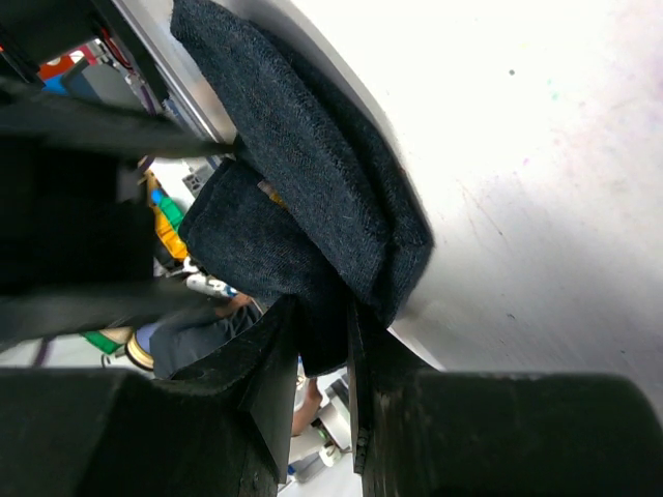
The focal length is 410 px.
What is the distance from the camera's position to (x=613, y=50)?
0.032 metres

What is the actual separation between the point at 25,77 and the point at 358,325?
345 mm

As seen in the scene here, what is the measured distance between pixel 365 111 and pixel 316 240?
0.164 feet

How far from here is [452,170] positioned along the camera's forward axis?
6.1cm

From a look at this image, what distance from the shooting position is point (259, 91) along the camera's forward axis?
88mm

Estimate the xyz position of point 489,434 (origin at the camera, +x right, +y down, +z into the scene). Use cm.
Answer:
(1.1, 1.4, 3.1)

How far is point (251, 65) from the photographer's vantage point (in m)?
0.083

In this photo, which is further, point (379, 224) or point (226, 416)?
point (379, 224)

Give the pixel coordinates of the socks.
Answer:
(311, 176)

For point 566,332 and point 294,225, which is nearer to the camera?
point 566,332

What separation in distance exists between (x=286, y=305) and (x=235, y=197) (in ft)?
0.147

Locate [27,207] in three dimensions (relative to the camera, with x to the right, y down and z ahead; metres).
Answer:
(-0.129, -0.016, 0.166)

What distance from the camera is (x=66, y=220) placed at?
0.177 metres

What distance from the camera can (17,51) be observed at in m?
0.288

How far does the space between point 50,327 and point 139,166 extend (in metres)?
0.088

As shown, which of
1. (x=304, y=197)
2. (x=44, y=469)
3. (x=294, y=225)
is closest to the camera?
(x=44, y=469)

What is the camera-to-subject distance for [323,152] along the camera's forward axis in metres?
0.080

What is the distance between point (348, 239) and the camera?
0.096 m
